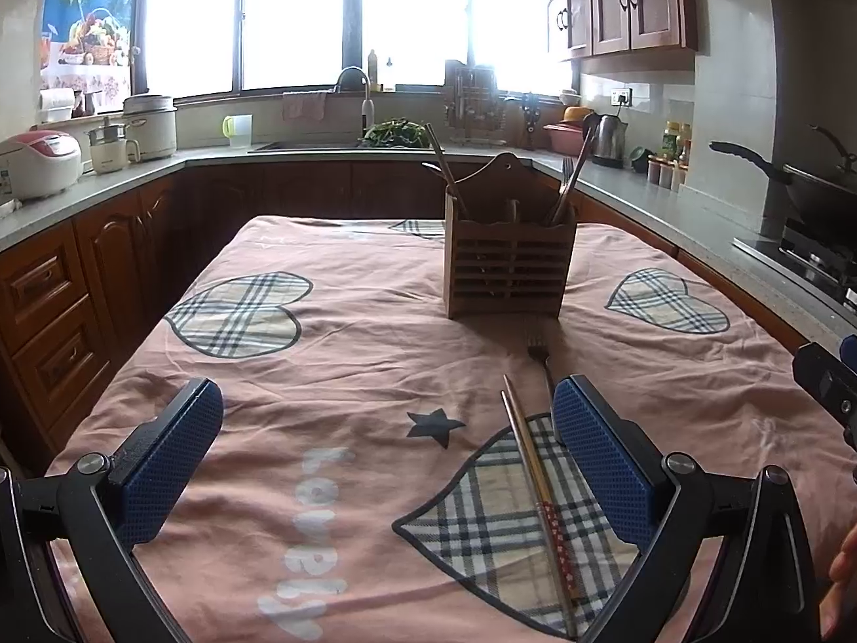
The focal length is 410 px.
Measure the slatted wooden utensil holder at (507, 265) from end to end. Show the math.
True size ≈ 18.7 cm
Endpoints: (508, 313), (512, 156)
Size in pixels = sqrt((512 - 508)^2 + (313 - 156)^2) = 157 px
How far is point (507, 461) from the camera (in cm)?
26.1
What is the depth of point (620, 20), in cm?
111.1
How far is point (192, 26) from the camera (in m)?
1.941
